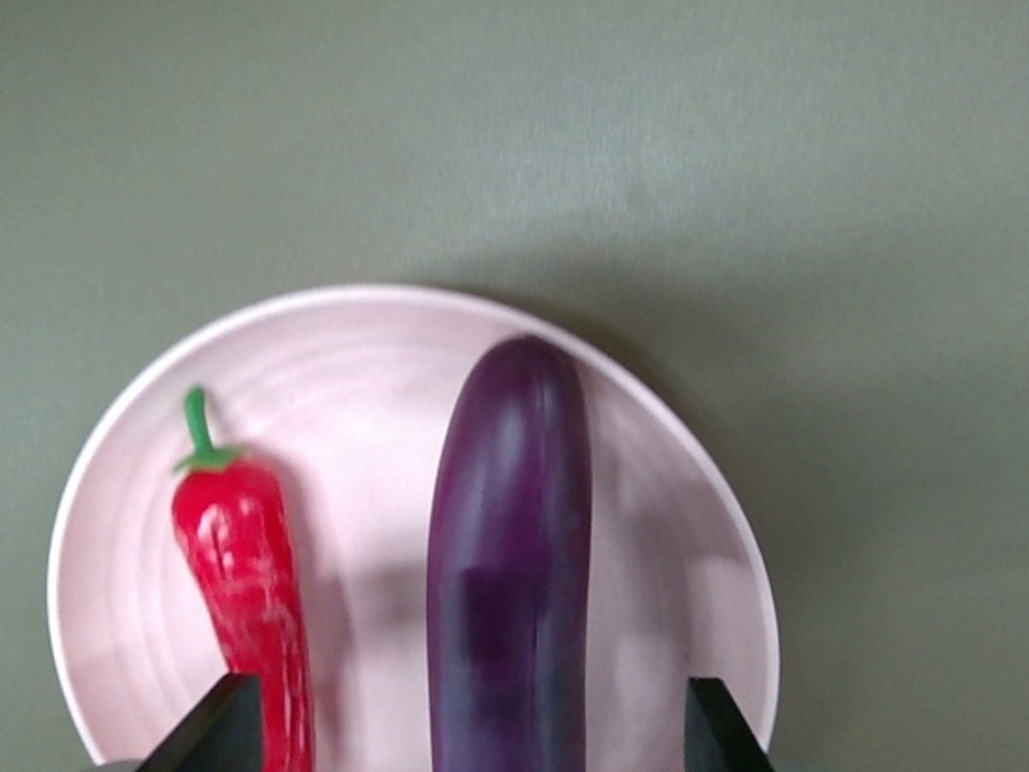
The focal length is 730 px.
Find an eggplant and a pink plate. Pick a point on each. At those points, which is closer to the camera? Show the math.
Eggplant: at (509, 524), depth ≈ 15.9 cm
Pink plate: at (339, 382), depth ≈ 19.1 cm
Compare the depths: 15.9 < 19.1
Answer: eggplant
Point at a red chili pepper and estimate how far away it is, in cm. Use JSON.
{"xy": [227, 505], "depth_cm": 18.8}
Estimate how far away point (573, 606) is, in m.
0.17
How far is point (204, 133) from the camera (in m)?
0.19
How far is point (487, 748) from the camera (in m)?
0.17
